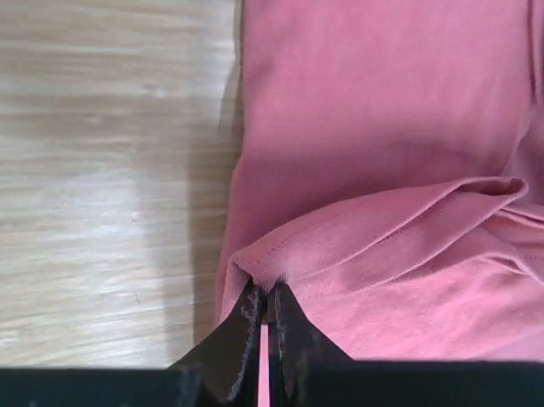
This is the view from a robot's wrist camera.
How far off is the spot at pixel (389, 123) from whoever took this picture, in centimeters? 19.8 centimeters
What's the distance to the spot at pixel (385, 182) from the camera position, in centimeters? 20.5 centimeters
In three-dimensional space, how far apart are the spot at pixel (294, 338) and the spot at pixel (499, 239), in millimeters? 148 millimeters
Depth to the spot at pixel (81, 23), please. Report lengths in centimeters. 15.3 centimeters
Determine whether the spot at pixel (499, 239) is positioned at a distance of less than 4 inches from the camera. no
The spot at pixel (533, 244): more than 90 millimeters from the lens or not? yes
